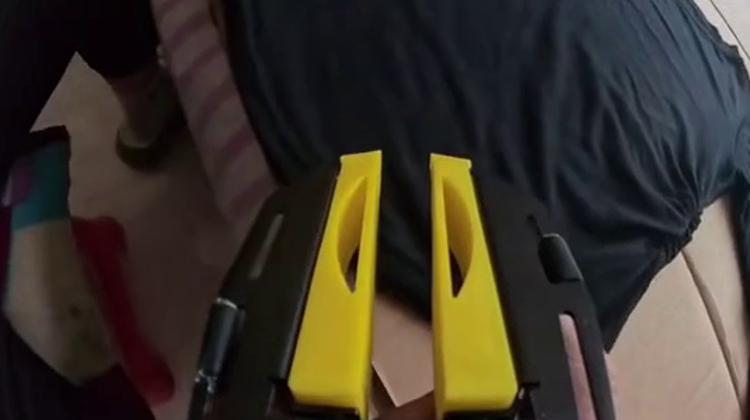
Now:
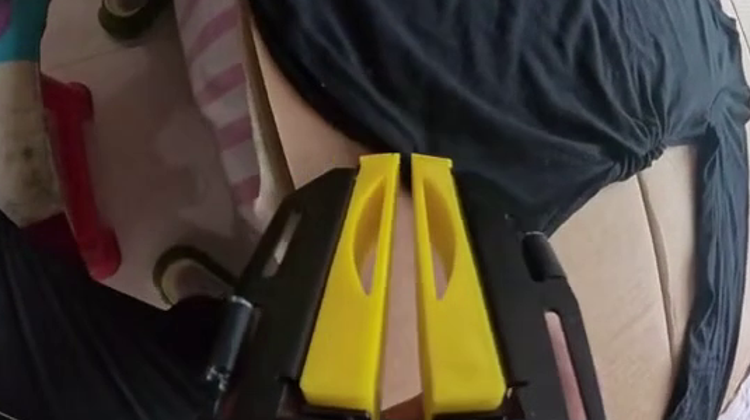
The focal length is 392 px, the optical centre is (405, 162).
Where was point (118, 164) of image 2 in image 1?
[158, 293]
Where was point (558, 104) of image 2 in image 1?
[598, 210]
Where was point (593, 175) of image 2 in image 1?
[642, 271]
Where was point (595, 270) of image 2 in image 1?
[656, 354]
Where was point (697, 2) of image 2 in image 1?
[698, 43]
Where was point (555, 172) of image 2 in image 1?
[609, 282]
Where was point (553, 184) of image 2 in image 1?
[606, 291]
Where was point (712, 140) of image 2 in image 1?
[743, 185]
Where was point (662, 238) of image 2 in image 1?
[713, 300]
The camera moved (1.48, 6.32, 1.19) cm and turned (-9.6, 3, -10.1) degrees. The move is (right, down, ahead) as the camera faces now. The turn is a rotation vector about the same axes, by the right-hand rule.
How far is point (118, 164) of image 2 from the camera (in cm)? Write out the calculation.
Same point in image 1: (158, 293)
Lens distortion: too large to triangulate
Estimated depth ≈ 79.0 cm
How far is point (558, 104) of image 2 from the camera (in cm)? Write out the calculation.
Same point in image 1: (598, 210)
Lens distortion: too large to triangulate
Estimated depth ≈ 31.1 cm
